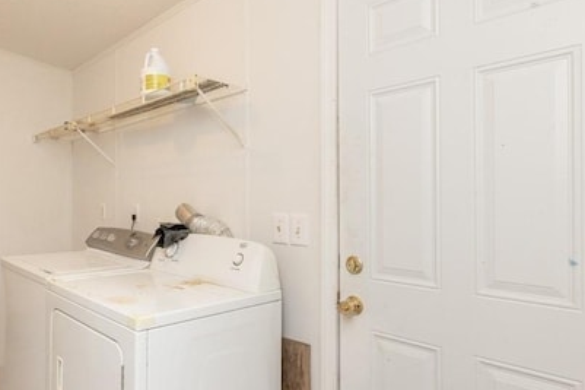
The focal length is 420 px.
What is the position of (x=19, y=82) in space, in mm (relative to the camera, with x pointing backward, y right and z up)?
(-3066, -2126, 876)

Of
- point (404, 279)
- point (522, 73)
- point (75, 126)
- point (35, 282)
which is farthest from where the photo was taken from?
point (75, 126)

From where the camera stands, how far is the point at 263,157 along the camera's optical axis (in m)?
1.79

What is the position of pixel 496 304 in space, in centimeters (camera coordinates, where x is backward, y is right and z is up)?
(-122, 54, -30)

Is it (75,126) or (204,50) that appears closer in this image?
(204,50)

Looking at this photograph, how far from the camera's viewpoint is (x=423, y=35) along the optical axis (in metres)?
1.36

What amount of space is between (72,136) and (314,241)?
248 cm

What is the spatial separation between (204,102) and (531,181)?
1.35m

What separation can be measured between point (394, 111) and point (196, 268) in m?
0.99

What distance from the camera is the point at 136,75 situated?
2.59m

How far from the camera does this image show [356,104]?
4.94 ft

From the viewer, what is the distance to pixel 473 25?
1264 mm

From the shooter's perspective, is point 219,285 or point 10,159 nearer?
point 219,285

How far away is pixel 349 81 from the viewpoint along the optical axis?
153cm

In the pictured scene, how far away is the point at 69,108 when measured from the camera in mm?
3360

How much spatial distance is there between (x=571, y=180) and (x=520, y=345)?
44 cm

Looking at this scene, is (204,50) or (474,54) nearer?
(474,54)

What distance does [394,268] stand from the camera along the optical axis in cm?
142

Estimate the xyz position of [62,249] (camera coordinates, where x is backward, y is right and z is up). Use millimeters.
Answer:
(-3280, -1906, -445)

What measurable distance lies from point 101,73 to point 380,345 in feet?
8.77

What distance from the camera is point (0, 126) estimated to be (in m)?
2.98

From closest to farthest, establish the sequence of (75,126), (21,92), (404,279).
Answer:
(404,279) < (75,126) < (21,92)

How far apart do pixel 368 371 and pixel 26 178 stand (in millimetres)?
2951
